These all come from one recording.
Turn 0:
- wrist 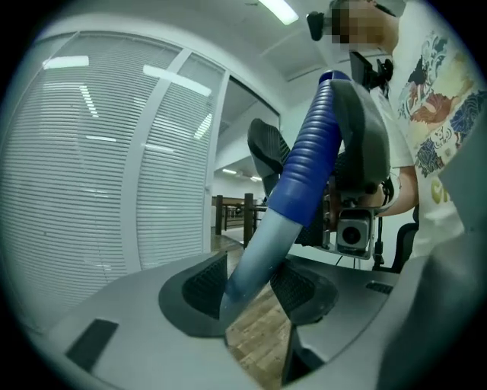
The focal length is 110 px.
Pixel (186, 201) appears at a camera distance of 2.2 ft.
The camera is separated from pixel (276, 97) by 4.5 ft.
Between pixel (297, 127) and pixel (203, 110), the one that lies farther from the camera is pixel (297, 127).
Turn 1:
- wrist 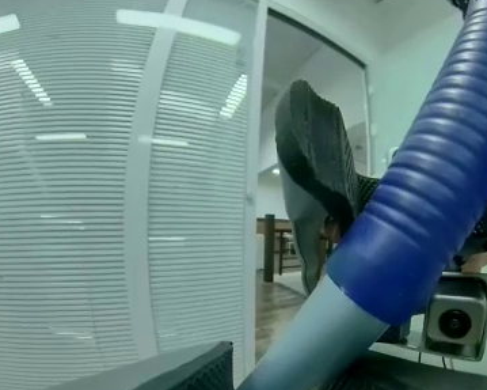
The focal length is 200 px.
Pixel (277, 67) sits 10.6 ft from the camera.
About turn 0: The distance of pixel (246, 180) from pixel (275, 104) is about 11.9 ft.
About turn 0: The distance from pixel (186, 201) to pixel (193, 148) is 1.2 ft.
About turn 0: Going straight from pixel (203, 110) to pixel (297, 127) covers 3.8 ft.
